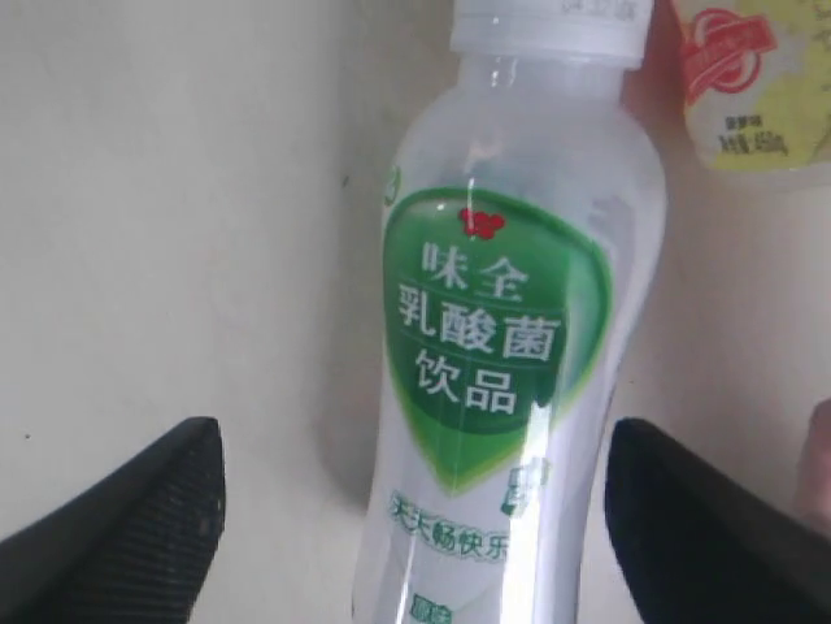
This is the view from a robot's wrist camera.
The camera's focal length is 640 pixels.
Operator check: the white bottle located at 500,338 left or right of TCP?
right

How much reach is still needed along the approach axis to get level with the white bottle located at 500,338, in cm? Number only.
1.5

